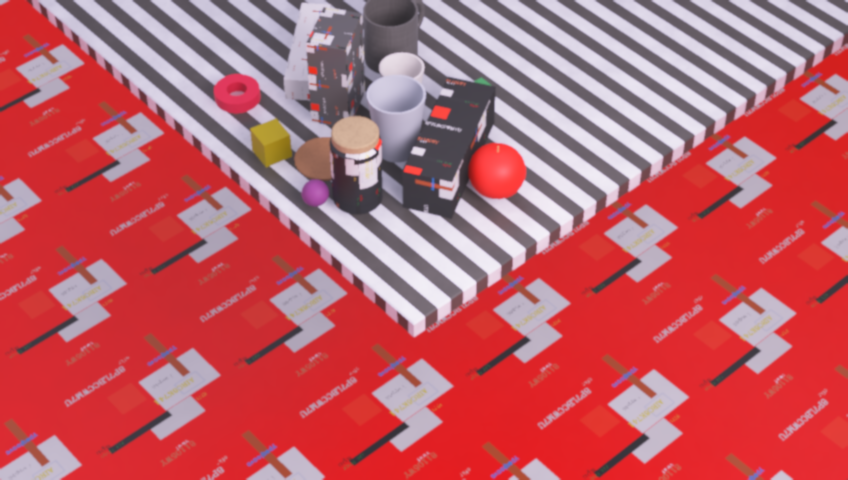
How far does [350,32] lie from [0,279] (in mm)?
1368

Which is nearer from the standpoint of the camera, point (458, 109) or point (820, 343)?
point (458, 109)

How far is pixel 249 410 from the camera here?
3.217 meters

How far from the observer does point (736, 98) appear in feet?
8.343

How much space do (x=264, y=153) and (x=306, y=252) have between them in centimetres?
110.3

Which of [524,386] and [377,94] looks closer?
[377,94]

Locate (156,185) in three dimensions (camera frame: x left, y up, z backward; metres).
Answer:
(0.598, 0.122, -3.651)

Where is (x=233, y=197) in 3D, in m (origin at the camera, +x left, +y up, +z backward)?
(0.423, 0.094, -3.625)

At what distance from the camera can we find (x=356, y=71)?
2471 millimetres

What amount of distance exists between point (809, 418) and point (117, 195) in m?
1.564

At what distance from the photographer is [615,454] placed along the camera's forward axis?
10.314 feet

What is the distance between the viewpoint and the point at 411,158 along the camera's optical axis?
2.341 m

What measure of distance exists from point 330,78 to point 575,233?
1.234 metres

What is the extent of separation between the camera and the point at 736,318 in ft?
11.091

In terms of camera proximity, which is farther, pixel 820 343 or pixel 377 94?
pixel 820 343

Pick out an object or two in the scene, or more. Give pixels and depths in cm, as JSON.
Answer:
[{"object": "mug", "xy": [390, 29], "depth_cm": 251.3}, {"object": "cup", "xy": [397, 114], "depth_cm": 235.7}]

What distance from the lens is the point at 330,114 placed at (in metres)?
2.483

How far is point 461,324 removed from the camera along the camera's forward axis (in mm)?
3370
